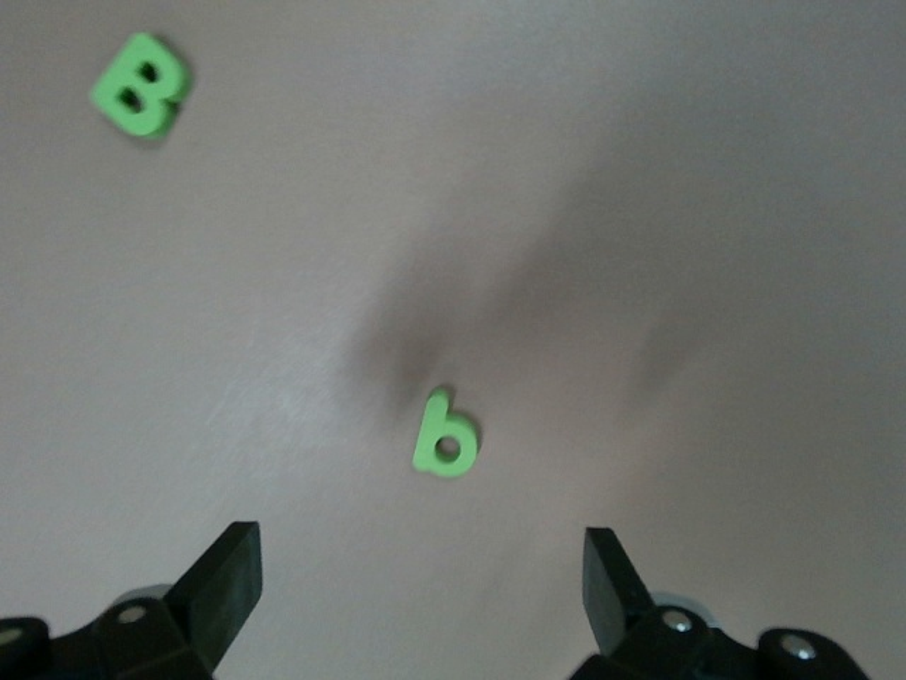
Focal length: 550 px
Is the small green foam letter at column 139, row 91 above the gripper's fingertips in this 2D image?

yes

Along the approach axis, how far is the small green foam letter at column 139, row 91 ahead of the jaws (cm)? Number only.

4.3

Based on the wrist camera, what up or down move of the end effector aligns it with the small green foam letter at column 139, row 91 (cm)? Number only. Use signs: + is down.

-15.0

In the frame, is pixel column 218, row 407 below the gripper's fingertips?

no

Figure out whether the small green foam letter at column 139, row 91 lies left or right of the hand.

left

